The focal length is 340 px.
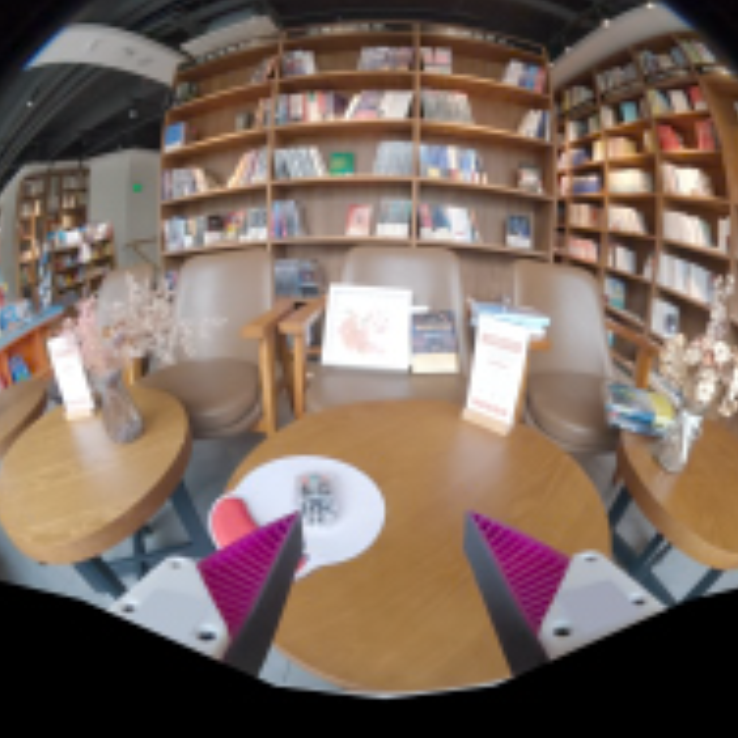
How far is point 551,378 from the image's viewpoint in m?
1.13

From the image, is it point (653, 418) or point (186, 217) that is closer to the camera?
point (653, 418)

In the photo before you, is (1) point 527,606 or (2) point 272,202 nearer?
(1) point 527,606

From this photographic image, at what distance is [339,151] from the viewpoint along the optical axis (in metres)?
1.96

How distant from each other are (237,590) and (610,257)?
3535mm

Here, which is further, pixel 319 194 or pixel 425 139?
pixel 319 194

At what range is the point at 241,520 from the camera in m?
0.41

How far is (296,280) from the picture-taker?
83.66 inches

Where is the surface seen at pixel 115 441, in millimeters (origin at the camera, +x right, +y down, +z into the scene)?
(-533, 142, 558)

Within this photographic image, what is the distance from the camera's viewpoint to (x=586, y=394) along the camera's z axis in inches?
39.85

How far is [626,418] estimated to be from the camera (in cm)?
63.9

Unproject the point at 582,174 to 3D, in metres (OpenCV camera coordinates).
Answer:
(2.319, -2.209, 2.773)

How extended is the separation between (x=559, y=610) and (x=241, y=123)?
2.54m

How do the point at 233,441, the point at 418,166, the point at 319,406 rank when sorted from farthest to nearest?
the point at 418,166 → the point at 233,441 → the point at 319,406

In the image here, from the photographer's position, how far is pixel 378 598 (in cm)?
33.1

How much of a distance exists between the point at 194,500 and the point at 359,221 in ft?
6.26

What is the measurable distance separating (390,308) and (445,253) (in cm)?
30.9

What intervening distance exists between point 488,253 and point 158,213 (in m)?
2.37

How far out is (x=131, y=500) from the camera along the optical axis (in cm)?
42.4

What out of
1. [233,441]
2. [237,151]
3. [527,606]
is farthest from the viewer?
[237,151]

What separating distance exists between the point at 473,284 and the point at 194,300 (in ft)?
5.90

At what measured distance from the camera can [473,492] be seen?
0.49 meters

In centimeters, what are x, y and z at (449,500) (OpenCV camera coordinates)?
(12.0, 19.7, 48.2)
